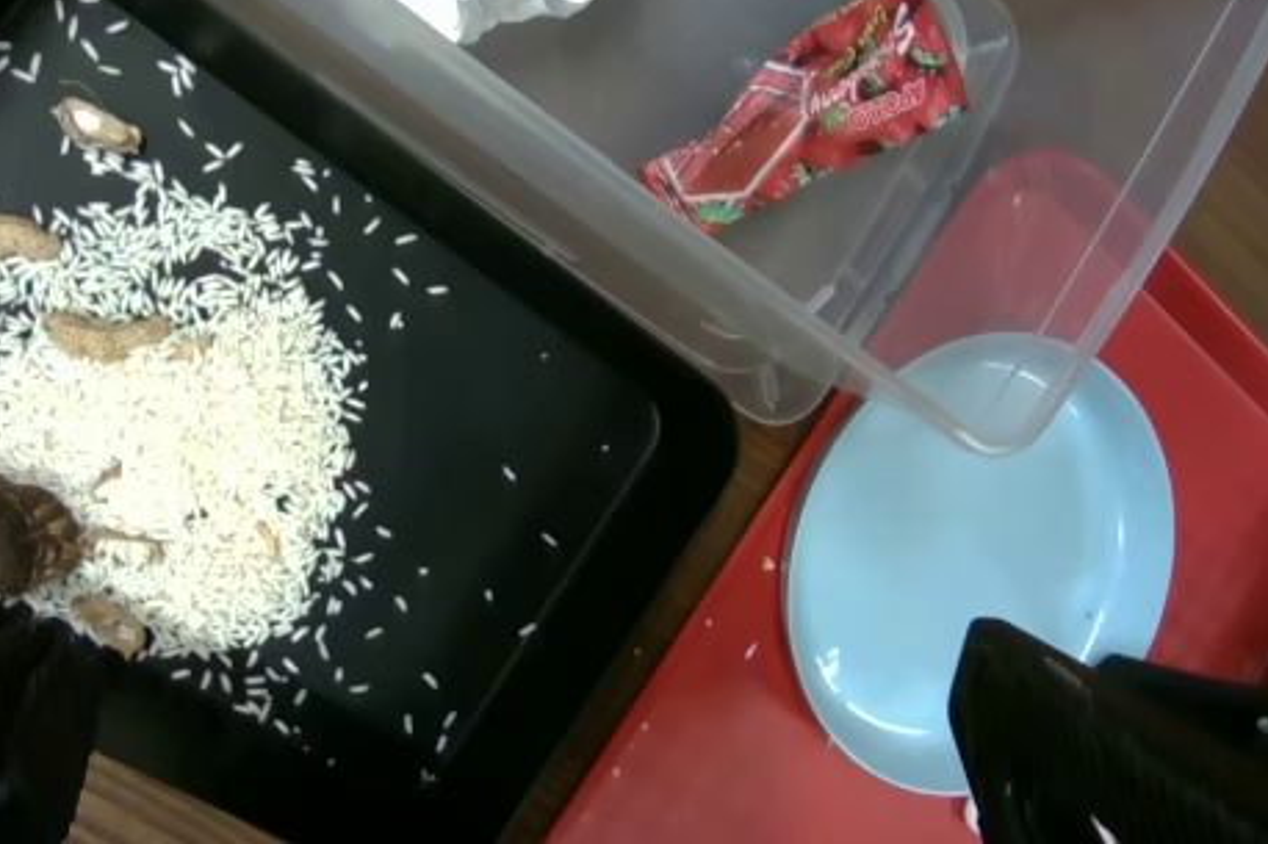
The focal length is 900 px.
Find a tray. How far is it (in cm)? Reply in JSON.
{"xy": [538, 433], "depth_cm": 31.4}
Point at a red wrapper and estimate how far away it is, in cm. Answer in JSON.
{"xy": [859, 87], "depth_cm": 31.9}
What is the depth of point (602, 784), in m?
0.33
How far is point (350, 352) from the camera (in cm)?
29.4
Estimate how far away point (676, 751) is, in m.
0.34
